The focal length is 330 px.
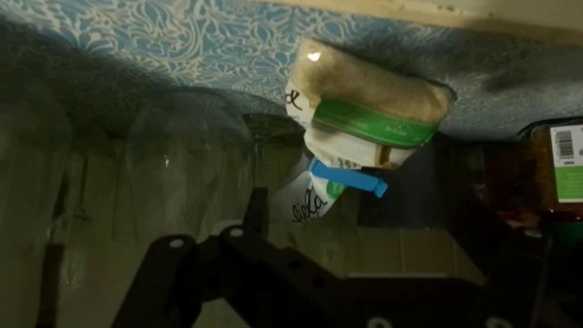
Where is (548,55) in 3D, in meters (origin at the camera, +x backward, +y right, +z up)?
(-0.186, 0.141, 0.061)

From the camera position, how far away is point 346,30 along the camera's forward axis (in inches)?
6.39

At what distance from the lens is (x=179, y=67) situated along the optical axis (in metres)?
0.201

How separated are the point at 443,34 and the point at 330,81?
0.059m

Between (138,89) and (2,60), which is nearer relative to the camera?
(2,60)

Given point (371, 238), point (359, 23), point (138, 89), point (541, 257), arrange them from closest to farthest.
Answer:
point (541, 257) → point (359, 23) → point (138, 89) → point (371, 238)

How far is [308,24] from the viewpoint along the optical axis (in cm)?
15.7

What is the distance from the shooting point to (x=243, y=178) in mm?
265

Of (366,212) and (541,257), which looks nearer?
(541,257)

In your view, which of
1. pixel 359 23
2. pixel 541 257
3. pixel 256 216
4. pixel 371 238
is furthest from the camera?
pixel 371 238

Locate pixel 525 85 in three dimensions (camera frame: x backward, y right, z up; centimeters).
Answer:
(-22.8, 15.8, 5.4)

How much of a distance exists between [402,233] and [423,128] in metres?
0.253

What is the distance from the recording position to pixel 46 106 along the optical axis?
20.4cm

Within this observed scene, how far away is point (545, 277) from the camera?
0.088 metres

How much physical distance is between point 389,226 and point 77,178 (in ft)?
1.029

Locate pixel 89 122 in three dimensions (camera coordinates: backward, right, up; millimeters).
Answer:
(-300, -183, 39)

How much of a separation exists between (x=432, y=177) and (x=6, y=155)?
0.311m

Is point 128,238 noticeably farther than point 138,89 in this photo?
Yes

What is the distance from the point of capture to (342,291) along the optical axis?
0.080 m

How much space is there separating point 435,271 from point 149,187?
363 mm

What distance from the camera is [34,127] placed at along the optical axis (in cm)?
20.0

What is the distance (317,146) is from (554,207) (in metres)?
0.236

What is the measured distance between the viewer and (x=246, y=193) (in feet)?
0.891
